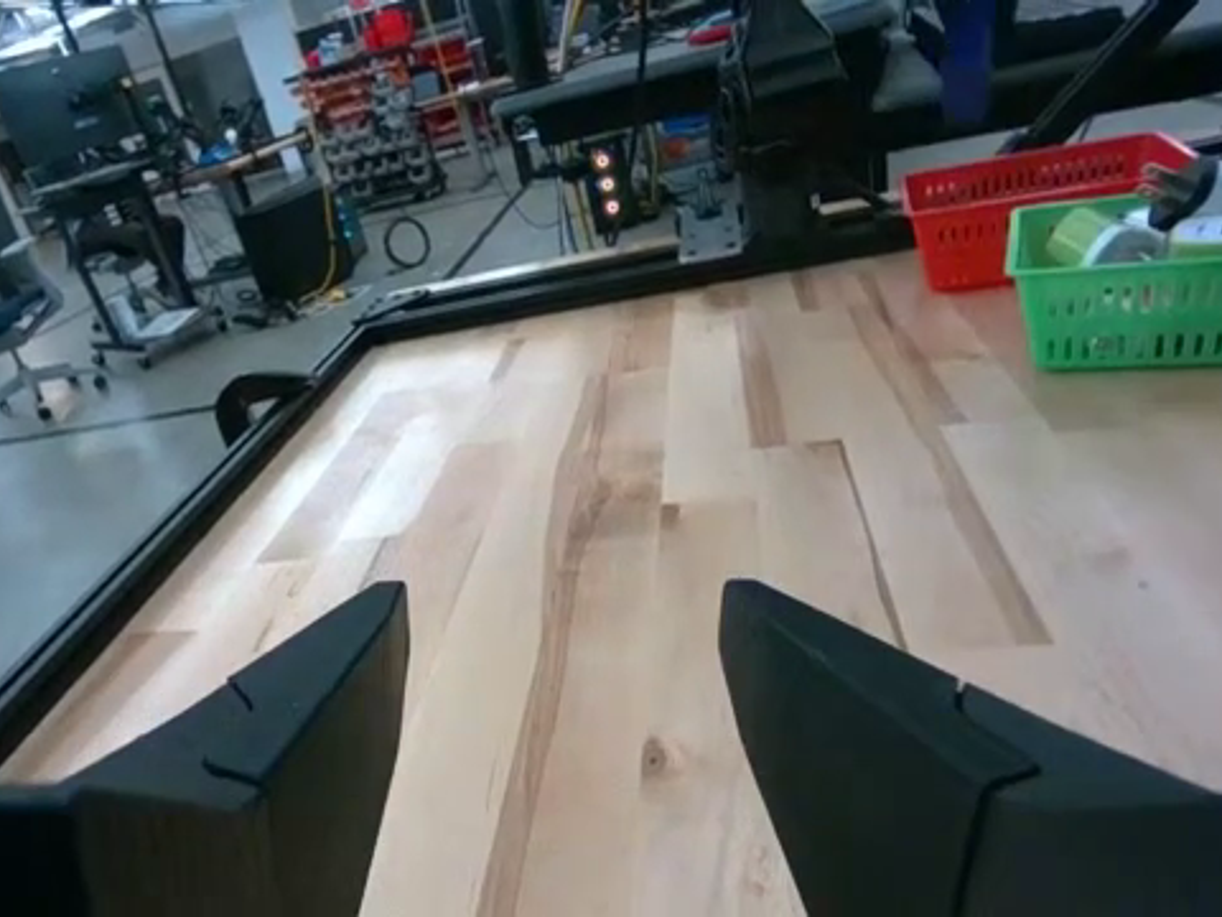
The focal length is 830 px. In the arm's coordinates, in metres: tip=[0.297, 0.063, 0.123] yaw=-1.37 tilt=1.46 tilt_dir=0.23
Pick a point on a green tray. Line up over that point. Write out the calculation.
Green tray: pixel (1207, 309)
Where the gripper would land: below the picture
Error right in the picture: about 0.287 m
Error up in the picture: about 0.269 m
Picture right, in the arm's axes = (cos(yaw), sin(yaw)) = (cos(-1.37), sin(-1.37)) = (0.199, -0.980)
Picture up, in the arm's axes = (-sin(yaw), cos(yaw)) = (0.980, 0.199)
Move = error right * picture right + error up * picture up = 0.287 * (0.199, -0.980) + 0.269 * (0.980, 0.199) = (0.321, -0.228) m
New position = tip + move = (0.297, 0.063) + (0.321, -0.228) = (0.618, -0.165) m
Distance to move = sqrt(0.321^2 + (-0.228)^2) = 0.394 m
Lined up before moving (within 0.02 m)? 0.394 >= 0.02, so no
